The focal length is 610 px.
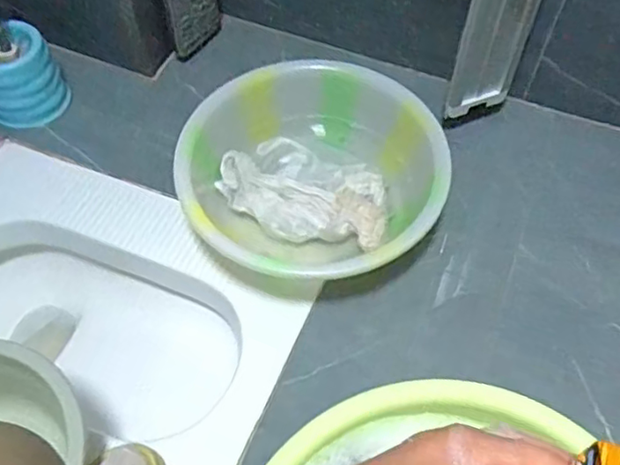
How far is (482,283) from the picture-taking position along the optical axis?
2.799 feet

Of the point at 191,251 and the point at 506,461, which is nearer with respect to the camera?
the point at 506,461

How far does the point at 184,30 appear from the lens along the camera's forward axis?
1004 mm

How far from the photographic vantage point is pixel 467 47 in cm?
84.9

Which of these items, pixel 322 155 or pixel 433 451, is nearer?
pixel 433 451

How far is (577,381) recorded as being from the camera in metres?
0.766

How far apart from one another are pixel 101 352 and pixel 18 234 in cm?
22.8

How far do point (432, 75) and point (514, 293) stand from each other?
17.37 inches

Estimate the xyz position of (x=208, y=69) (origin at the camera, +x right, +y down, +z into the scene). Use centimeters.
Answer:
(-17.8, -28.8, 108.3)

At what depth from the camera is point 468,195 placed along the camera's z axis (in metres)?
0.920

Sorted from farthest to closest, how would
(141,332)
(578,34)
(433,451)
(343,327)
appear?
(141,332) → (578,34) → (343,327) → (433,451)

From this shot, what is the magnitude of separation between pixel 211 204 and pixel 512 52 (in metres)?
0.502

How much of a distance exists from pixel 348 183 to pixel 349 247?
0.097m

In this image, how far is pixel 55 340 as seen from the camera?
3.271 feet

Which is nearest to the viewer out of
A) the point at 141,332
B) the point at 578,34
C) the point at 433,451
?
the point at 433,451

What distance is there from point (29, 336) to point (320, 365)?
496mm

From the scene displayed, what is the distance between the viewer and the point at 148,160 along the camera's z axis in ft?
3.471

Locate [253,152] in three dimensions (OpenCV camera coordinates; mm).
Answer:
(-85, -119, 918)

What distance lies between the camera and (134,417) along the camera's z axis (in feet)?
3.194

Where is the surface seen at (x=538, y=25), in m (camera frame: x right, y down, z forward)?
(0.342, -0.310, 0.898)

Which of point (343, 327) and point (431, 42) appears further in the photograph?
point (431, 42)

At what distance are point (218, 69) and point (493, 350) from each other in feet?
2.193

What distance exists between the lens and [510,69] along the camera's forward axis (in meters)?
0.938
